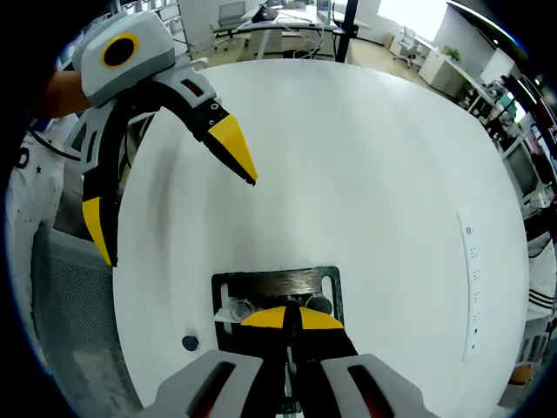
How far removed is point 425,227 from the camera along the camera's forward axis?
208 mm

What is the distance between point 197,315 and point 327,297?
146 mm

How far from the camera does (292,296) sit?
0.459 feet

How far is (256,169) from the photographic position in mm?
227

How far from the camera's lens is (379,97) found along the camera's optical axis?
299 mm

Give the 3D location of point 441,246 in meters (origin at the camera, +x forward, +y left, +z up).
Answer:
(0.199, -0.230, -0.040)

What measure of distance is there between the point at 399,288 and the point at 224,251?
0.699ft

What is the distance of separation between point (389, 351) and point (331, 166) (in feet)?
0.830

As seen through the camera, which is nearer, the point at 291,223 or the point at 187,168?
the point at 291,223

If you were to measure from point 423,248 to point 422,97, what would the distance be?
1.518ft

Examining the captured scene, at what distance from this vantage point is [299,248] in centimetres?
19.6

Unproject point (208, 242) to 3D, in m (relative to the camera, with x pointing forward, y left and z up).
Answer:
(0.196, 0.089, -0.026)

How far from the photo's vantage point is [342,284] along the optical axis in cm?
18.4

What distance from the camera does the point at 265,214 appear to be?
0.683 feet

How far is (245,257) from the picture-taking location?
0.192 m

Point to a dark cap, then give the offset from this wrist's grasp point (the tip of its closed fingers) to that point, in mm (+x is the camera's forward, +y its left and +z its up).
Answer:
(318, 305), offset (-4, -19, 0)

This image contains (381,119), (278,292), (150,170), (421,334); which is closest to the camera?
(278,292)
